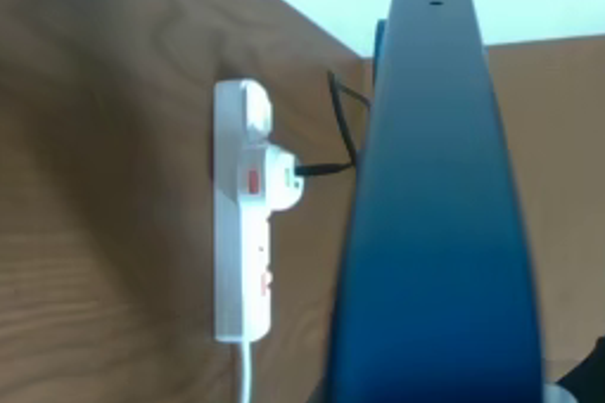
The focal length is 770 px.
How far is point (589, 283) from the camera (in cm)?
95.9
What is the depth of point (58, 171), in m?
0.420
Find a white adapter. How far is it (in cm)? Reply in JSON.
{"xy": [259, 188], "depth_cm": 58.3}
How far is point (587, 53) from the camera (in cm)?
99.9
